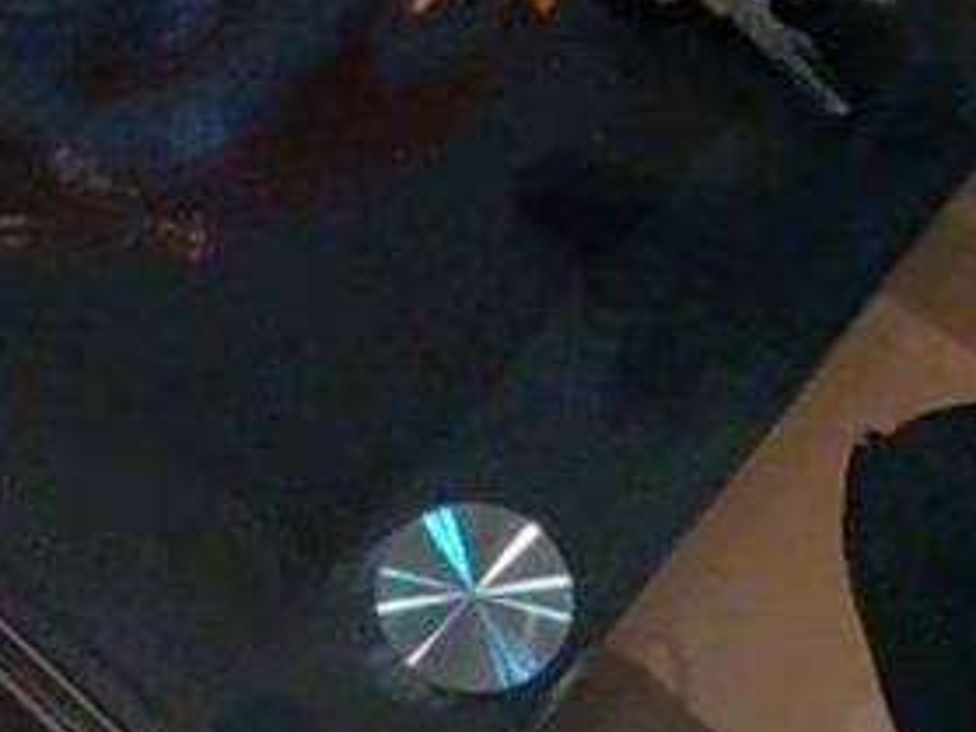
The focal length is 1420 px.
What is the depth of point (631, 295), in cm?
22.7
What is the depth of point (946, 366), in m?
0.837
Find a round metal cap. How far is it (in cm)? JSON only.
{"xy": [470, 597], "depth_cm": 20.4}
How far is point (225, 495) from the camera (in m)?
0.214
